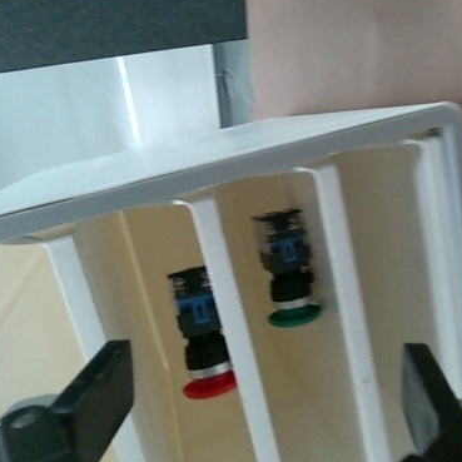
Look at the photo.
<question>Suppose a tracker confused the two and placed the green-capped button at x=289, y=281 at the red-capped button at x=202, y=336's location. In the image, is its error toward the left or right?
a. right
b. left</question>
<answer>b.</answer>
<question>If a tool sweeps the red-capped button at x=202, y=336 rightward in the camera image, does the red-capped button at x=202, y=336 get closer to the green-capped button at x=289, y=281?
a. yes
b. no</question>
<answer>a.</answer>
